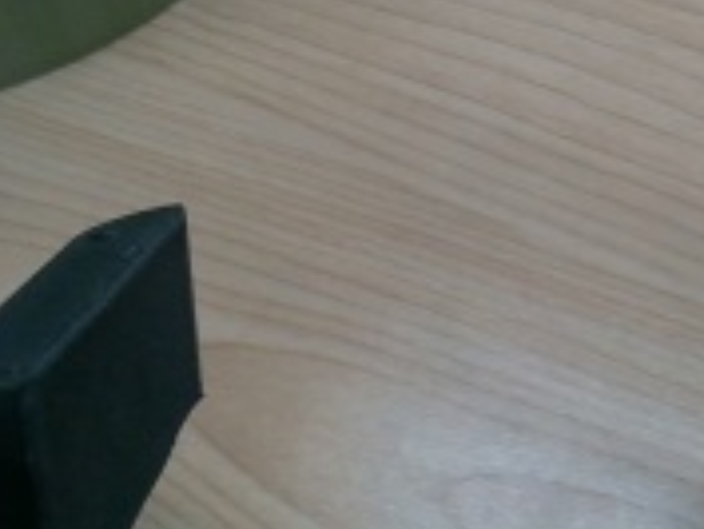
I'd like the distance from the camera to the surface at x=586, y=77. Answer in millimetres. About 170 mm.
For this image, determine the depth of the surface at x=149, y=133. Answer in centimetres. About 17.4 cm.
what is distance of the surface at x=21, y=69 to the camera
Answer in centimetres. About 18.3 cm.
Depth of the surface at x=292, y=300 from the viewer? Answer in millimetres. About 147 mm.
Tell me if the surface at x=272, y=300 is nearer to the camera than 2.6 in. No.
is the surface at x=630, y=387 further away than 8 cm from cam Yes.
